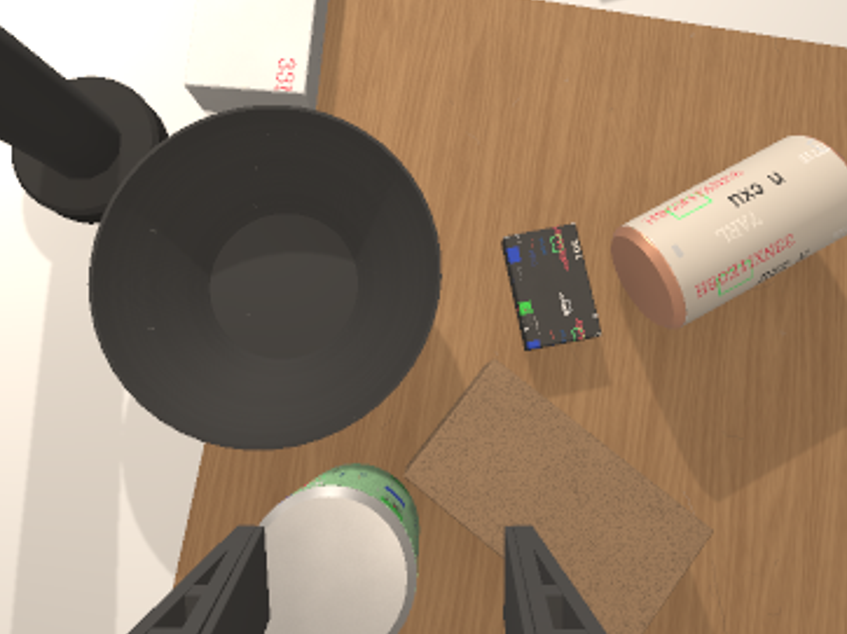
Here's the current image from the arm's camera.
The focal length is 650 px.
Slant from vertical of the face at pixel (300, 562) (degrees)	90 deg
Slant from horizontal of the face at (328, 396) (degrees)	43 deg
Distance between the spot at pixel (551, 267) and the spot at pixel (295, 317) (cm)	15.7cm
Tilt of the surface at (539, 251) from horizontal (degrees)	0 deg
